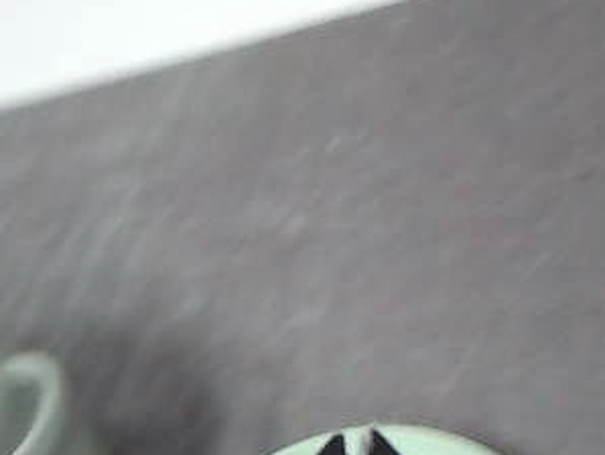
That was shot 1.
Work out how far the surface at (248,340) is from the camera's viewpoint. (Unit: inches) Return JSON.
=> {"result_in": 21.3}
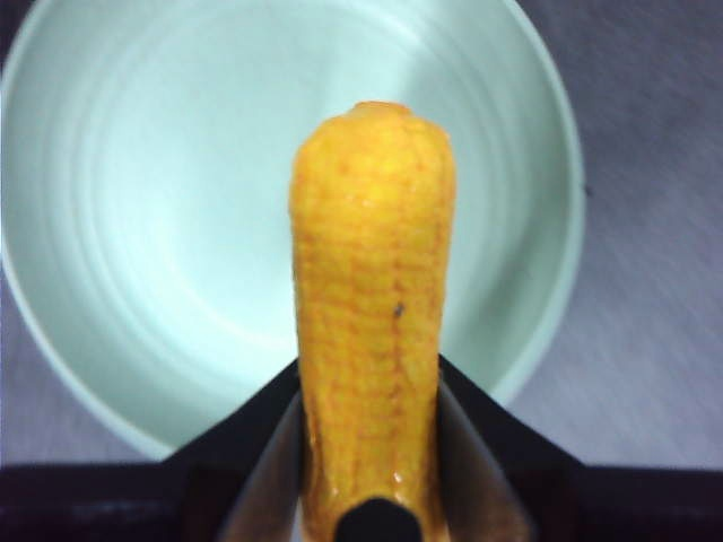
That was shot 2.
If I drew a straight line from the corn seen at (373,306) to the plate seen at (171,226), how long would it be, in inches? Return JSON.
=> {"result_in": 5.4}
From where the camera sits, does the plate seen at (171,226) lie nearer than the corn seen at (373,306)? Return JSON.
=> {"result": false}
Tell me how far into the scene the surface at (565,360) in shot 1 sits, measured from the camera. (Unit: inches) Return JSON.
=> {"result_in": 17.2}
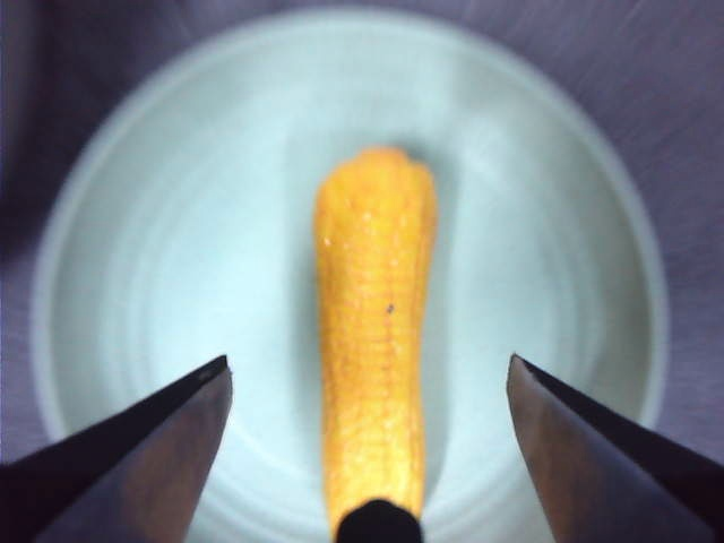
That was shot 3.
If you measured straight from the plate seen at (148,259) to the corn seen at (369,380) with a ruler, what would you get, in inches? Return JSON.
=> {"result_in": 3.7}
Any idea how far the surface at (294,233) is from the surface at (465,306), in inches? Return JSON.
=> {"result_in": 2.7}
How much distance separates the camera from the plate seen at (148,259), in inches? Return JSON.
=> {"result_in": 7.4}
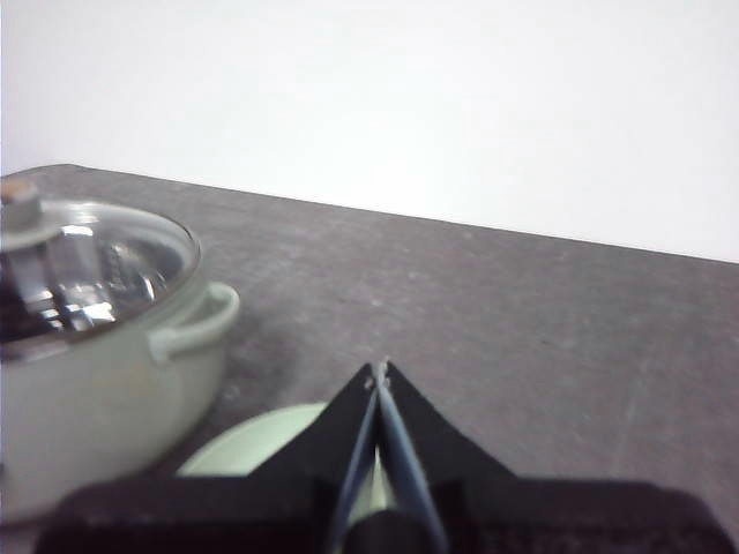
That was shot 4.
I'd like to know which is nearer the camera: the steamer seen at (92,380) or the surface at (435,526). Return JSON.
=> {"result": "surface at (435,526)"}
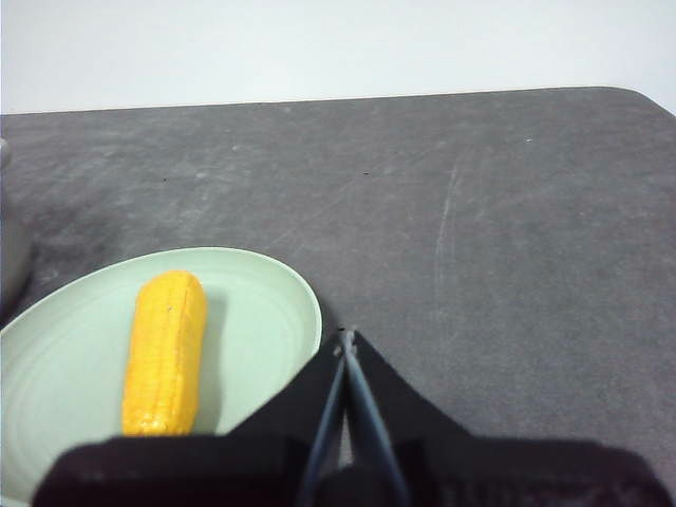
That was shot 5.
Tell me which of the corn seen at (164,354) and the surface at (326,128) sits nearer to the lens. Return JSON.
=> {"result": "corn seen at (164,354)"}
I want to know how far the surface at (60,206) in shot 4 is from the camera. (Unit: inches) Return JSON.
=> {"result_in": 17.8}
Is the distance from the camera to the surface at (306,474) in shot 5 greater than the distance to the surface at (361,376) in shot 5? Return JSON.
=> {"result": false}
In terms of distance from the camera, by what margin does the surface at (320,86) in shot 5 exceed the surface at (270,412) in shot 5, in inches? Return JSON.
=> {"result_in": 26.7}
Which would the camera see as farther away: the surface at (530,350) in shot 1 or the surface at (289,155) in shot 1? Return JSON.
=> {"result": "surface at (289,155) in shot 1"}
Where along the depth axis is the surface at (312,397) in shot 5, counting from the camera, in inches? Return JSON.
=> {"result_in": 3.6}
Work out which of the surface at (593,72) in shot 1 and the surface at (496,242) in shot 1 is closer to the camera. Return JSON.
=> {"result": "surface at (496,242) in shot 1"}
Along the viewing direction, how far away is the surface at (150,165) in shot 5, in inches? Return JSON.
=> {"result_in": 23.1}
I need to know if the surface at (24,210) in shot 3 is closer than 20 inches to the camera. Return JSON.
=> {"result": true}
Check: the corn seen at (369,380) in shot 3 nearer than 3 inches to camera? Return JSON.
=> {"result": false}
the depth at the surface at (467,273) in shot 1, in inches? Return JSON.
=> {"result_in": 20.0}
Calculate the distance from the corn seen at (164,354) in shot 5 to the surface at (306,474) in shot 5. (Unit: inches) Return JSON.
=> {"result_in": 8.0}
